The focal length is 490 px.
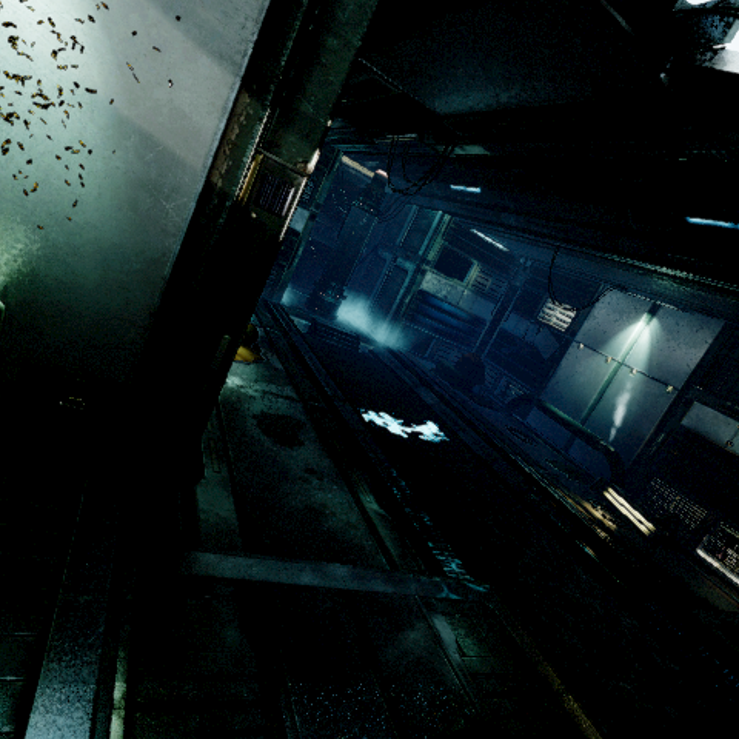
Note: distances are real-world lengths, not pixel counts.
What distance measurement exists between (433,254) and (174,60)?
1327cm

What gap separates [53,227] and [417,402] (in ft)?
34.6

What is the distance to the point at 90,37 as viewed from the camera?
2.16 metres

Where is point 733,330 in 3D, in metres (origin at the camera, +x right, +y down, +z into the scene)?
(7.69, -0.81, 10.39)

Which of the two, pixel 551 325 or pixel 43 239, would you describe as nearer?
pixel 43 239

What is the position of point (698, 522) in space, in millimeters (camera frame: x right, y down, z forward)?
(6610, 3090, 9804)

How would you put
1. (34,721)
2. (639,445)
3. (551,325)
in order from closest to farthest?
1. (34,721)
2. (639,445)
3. (551,325)

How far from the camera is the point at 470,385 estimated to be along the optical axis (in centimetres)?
1419

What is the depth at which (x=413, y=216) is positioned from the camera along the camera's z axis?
650 inches

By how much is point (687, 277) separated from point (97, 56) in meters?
9.10

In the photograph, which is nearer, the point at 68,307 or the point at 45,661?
the point at 45,661

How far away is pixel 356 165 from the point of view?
54.4 ft

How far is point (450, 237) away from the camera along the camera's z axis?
49.8 ft

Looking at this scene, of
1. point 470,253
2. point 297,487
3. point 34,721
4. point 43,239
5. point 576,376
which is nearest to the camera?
point 34,721

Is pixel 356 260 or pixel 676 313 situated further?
pixel 356 260

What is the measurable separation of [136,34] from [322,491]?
13.7ft

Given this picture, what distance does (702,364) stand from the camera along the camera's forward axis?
10.7 meters

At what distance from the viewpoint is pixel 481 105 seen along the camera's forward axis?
18.1ft

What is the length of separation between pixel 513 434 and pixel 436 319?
5375 millimetres

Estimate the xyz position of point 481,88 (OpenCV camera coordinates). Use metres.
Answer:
(1.14, -2.86, 5.09)

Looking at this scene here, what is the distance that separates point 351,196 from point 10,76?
15.9 meters

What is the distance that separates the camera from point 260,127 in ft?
8.26

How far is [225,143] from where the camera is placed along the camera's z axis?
8.18ft
